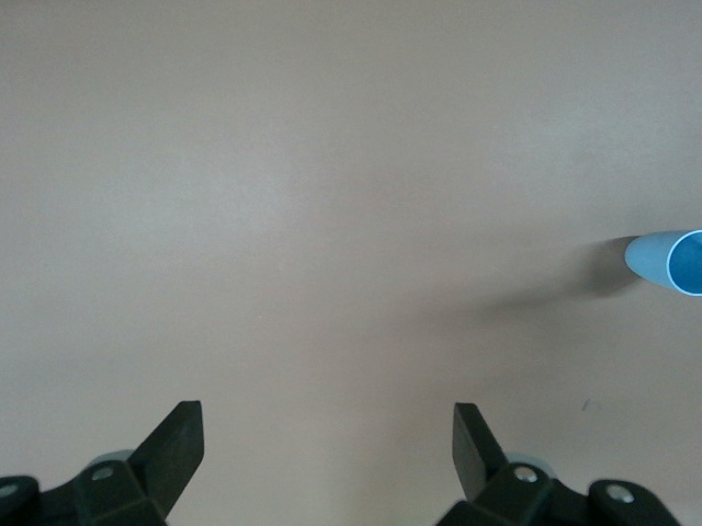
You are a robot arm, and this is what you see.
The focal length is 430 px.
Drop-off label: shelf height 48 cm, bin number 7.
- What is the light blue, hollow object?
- It is a cup.
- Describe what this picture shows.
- A light blue cup sits near the right edge of a plain, pale surface, with two black gripper fingers at the bottom of the view.
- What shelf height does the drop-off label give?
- 48 cm
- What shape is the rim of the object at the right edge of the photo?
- The rim is round.
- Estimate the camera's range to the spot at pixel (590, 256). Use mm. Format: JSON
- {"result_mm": 598}
